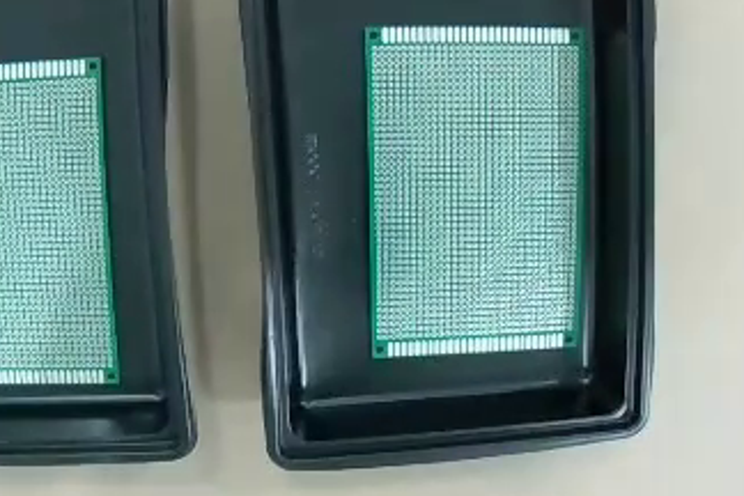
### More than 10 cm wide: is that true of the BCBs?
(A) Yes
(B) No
(B) No

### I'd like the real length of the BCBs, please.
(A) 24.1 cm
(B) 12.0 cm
(B) 12.0 cm

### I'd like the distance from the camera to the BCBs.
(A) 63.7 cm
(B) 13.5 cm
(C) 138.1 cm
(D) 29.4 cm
(D) 29.4 cm

